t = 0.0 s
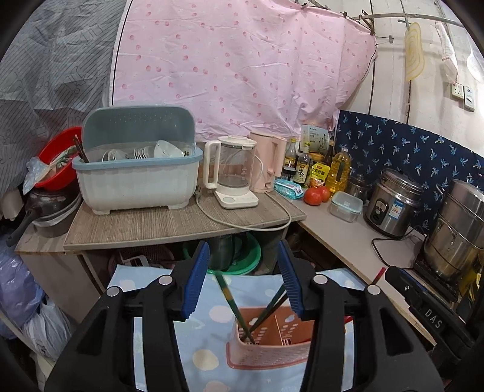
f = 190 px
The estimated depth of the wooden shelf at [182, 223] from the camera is 0.512 m.
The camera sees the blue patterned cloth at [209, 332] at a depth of 0.287 m.
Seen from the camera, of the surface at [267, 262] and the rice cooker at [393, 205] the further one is the surface at [267, 262].
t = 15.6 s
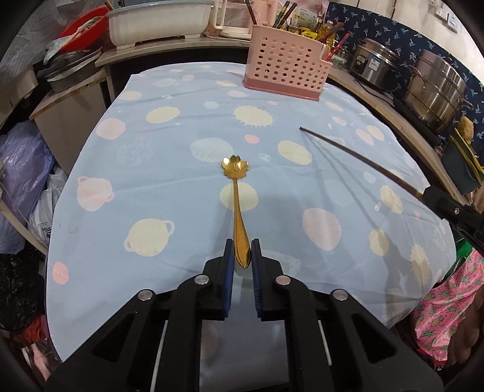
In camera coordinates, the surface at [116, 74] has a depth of 0.425 m.
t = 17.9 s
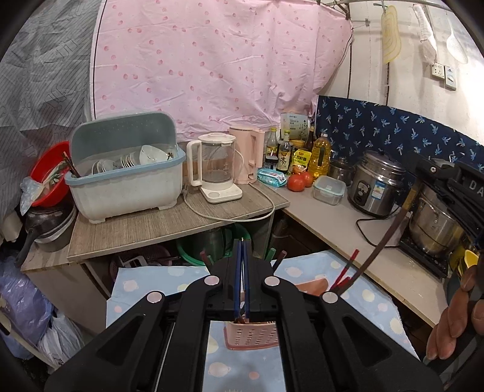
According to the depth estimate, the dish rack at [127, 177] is 0.451 m from the camera.
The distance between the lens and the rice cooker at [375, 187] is 0.640 m.
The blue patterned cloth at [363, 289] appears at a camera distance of 0.408 m.
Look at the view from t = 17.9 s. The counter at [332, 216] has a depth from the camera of 0.686 m.
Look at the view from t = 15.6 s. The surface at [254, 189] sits 0.182 m from the camera.
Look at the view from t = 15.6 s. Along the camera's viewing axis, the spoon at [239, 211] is 0.163 m out.
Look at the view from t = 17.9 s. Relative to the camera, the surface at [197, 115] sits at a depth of 0.750 m.
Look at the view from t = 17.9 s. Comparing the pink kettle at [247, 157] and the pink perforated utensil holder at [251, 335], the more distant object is the pink kettle.
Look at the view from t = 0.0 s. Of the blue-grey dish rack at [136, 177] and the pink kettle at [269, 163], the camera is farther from the pink kettle.
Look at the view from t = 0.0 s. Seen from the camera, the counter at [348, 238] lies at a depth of 0.595 m.
